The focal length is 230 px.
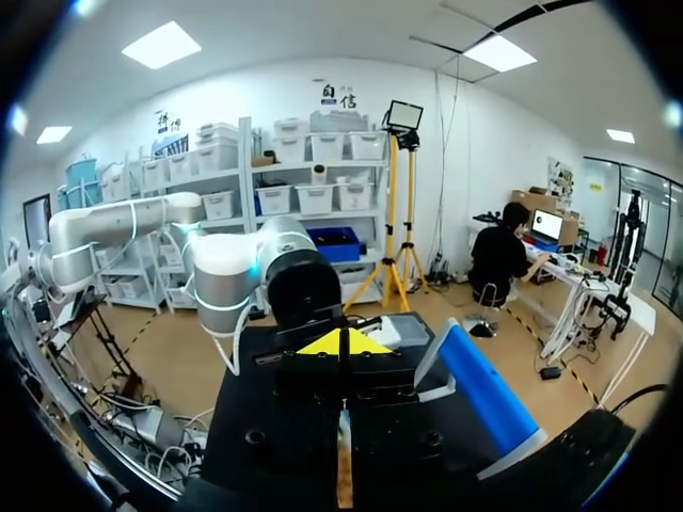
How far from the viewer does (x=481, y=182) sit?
8.103 ft

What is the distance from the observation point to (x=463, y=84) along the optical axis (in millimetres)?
2020

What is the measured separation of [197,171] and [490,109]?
354.0cm

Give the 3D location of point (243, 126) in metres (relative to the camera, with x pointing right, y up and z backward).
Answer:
(-0.816, 0.982, -1.473)

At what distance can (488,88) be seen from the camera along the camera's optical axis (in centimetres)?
201.3

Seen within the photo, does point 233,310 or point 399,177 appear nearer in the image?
point 233,310

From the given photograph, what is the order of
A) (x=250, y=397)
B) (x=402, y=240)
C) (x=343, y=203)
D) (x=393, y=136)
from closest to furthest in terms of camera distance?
1. (x=250, y=397)
2. (x=393, y=136)
3. (x=343, y=203)
4. (x=402, y=240)

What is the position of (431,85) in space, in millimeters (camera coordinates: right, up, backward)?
(1006, 1922, -1994)

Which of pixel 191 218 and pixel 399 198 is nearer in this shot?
pixel 191 218

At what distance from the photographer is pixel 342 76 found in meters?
1.872

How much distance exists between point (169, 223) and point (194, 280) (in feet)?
1.131

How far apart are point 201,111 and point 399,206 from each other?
8.224 feet

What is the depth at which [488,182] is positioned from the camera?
248.3 centimetres

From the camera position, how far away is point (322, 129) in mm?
2033

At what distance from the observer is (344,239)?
86.69 inches

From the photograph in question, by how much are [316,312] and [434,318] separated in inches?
81.70

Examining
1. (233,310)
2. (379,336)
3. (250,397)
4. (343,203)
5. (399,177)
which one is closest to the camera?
(233,310)

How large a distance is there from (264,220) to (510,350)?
2367 mm

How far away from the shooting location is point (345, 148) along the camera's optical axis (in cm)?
182.7

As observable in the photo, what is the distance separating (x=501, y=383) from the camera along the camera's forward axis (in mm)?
222

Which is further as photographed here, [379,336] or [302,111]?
[302,111]

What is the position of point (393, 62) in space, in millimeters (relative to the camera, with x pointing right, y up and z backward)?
(533, 2116, -1856)

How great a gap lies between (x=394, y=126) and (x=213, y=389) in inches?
90.83
